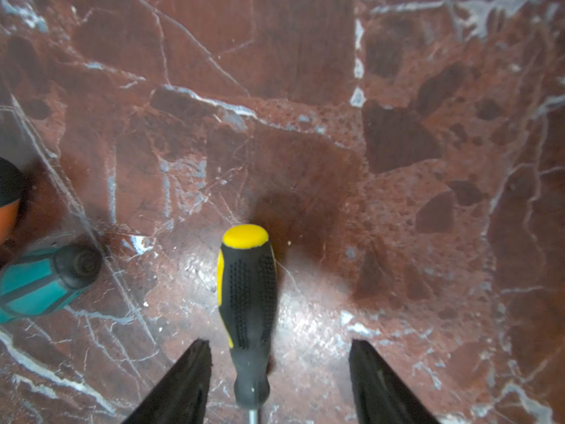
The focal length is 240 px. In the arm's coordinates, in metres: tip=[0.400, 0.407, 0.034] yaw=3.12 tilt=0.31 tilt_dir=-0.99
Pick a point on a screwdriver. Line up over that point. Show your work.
Screwdriver: at (247, 294)
Going straight down, the gripper lands at: (289, 314)
Gap right in the image ≈ -0.011 m
Gap up in the image ≈ 0.023 m
Image right, in the arm's axes = (cos(yaw), sin(yaw)) = (cos(3.12), sin(3.12)) = (-1.000, 0.022)
Image up, in the arm's axes = (-sin(yaw), cos(yaw)) = (-0.022, -1.000)
Move = gap right × image right + gap up × image up = -0.011 × (-1.000, 0.022) + 0.023 × (-0.022, -1.000) = (0.010, -0.023) m
Target = tip + move = (0.400, 0.407) + (0.010, -0.023) = (0.410, 0.384) m
Distance to move = √(0.010² + (-0.023)²) = 0.025 m
Lined up already (within 0.02 m)? 0.025 ≥ 0.02, so no
